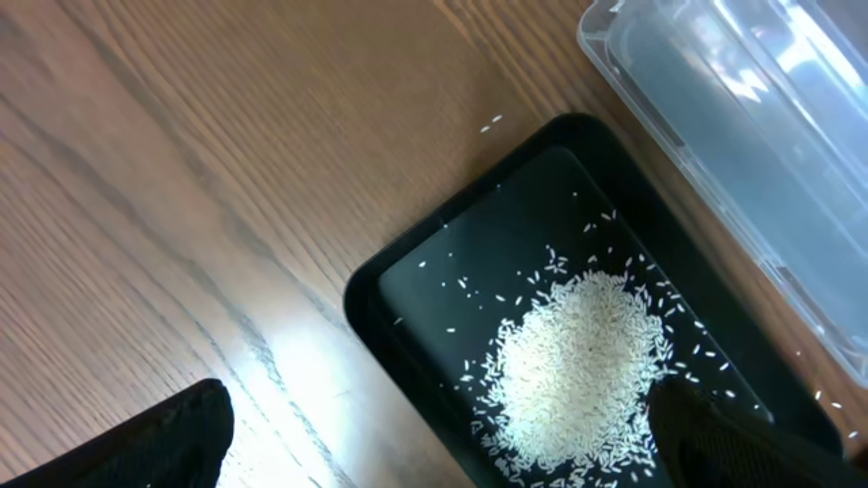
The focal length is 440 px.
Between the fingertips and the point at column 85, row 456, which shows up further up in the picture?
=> the fingertips
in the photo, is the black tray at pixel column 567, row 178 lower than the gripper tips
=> no
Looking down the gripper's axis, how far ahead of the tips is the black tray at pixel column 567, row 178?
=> 20.8 centimetres
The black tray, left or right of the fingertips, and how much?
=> right: 8.6 centimetres
